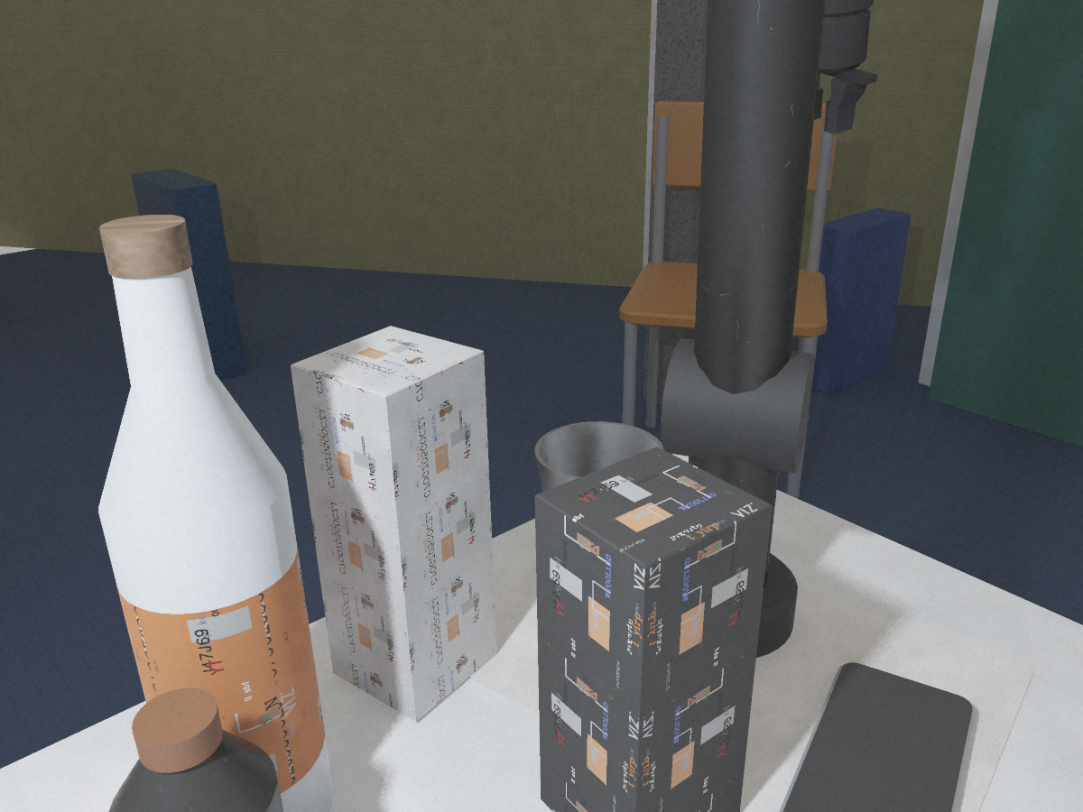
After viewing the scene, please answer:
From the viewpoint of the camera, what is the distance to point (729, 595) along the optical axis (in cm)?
38.4

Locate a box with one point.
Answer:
[647,636]

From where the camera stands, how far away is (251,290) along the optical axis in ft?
12.163

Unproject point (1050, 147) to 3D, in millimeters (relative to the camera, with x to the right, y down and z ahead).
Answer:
(1231, -626, 2209)

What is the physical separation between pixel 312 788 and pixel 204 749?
0.123 m

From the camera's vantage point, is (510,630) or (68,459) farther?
(68,459)

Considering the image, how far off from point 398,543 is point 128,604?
0.133 m

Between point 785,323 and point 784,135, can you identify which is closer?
point 784,135

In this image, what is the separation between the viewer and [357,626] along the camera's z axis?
1.704 ft

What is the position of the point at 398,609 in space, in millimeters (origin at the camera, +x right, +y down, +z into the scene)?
(-77, 109, 489)

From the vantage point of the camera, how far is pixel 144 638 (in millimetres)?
382

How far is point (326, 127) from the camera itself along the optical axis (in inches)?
146.87

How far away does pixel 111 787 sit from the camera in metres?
0.481

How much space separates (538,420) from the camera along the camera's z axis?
255.0 cm

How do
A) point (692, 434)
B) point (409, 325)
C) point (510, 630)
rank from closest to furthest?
point (692, 434) → point (510, 630) → point (409, 325)

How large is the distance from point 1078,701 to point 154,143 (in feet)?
13.724

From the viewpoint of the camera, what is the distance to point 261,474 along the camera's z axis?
0.379 m

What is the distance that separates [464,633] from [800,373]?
0.242 m
